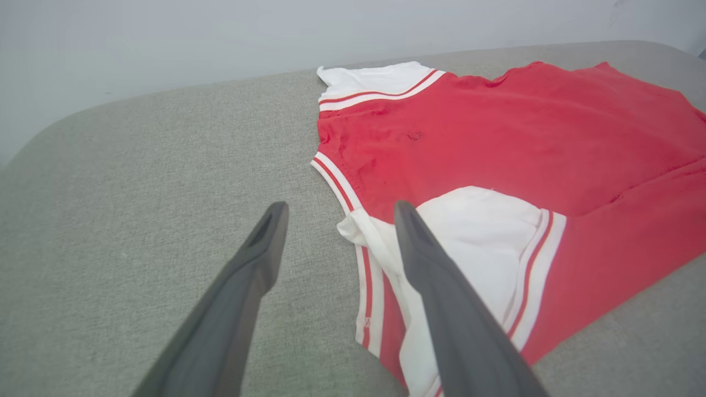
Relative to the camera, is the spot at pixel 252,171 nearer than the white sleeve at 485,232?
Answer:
No
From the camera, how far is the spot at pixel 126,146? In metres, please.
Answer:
0.274
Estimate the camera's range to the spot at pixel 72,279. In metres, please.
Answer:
0.183
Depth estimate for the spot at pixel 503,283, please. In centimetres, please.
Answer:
16.2
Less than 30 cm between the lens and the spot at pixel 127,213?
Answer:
Yes
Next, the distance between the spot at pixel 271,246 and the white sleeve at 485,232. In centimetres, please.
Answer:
15.2
